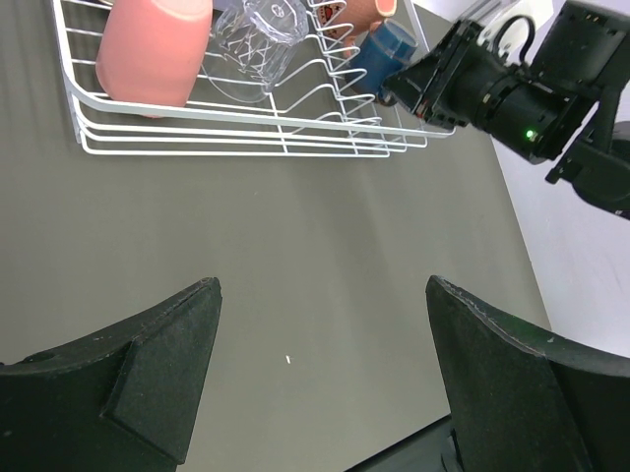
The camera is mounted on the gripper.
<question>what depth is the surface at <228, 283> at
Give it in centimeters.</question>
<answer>35.7</answer>
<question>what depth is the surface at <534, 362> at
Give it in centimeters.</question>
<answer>7.1</answer>
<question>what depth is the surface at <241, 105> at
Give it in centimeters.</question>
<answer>41.5</answer>
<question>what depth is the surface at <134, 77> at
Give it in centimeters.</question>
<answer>28.5</answer>
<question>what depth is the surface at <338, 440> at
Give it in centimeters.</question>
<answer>37.9</answer>
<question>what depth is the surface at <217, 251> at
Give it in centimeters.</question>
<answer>35.9</answer>
